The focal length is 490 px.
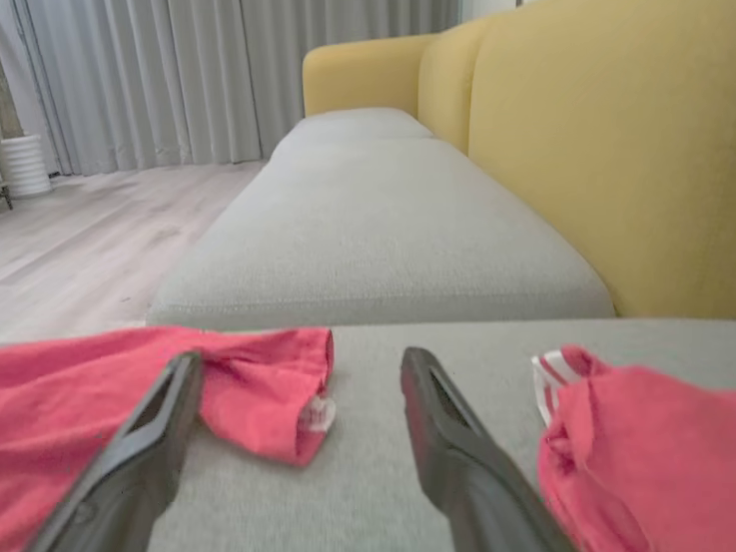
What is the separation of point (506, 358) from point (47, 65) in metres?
4.115

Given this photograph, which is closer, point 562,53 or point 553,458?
point 553,458

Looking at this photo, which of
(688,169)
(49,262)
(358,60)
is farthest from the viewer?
(358,60)

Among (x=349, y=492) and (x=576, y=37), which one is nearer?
(x=349, y=492)

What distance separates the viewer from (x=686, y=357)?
360 mm

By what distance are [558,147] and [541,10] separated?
1.171 feet

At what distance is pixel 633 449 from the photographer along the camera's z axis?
20.8 cm

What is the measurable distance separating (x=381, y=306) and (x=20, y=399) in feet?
1.241

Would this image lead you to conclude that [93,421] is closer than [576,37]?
Yes

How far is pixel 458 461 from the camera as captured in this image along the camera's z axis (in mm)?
79

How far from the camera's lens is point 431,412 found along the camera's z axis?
0.088 m

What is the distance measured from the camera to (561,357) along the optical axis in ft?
0.889

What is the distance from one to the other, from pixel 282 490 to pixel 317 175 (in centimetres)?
85.2

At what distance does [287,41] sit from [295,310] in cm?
328.4

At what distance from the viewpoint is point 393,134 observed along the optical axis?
65.72 inches

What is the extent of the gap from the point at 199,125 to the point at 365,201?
3.165 meters

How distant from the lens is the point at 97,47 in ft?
10.890

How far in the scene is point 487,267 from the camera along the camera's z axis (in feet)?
1.921

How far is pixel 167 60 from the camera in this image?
11.076 ft

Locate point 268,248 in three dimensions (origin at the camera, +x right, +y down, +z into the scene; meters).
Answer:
(-0.132, -0.037, 0.642)

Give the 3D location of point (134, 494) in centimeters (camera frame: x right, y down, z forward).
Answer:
(-3.6, 3.3, 6.8)

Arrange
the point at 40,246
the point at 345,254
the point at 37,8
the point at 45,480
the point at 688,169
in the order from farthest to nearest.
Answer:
the point at 37,8 → the point at 40,246 → the point at 345,254 → the point at 688,169 → the point at 45,480

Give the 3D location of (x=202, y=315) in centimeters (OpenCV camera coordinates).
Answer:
(-19.2, 4.5, 54.9)
